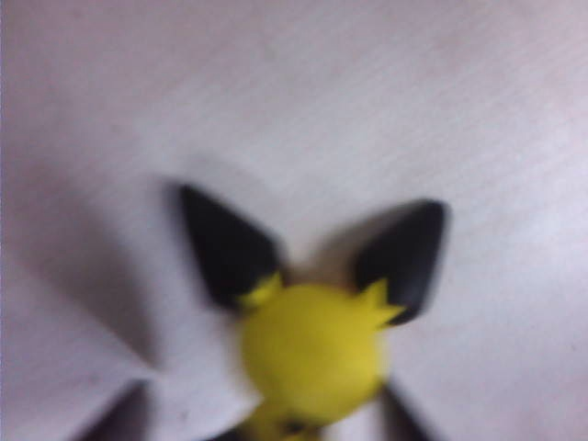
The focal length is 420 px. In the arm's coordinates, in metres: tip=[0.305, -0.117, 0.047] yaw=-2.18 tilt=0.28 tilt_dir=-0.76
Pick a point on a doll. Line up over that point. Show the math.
Doll: pixel (312, 353)
Going straight down, the gripper lands at: (261, 388)
Offset right in the picture ~ 0.011 m
Offset up in the picture ~ 0.015 m
Picture right, in the arm's axes = (cos(yaw), sin(yaw)) = (cos(-2.18), sin(-2.18)) = (-0.572, -0.820)
Picture up, in the arm's axes = (-sin(yaw), cos(yaw)) = (0.820, -0.572)
Move = offset right * picture right + offset up * picture up = 0.011 * (-0.572, -0.820) + 0.015 * (0.820, -0.572) = (0.006, -0.018) m
Goal = tip + move = (0.305, -0.117) + (0.006, -0.018) = (0.311, -0.135) m
Length of the move = sqrt(0.006**2 + (-0.018)**2) = 0.019 m
Already lined up (within 0.02 m)? 0.019 < 0.02, so yes
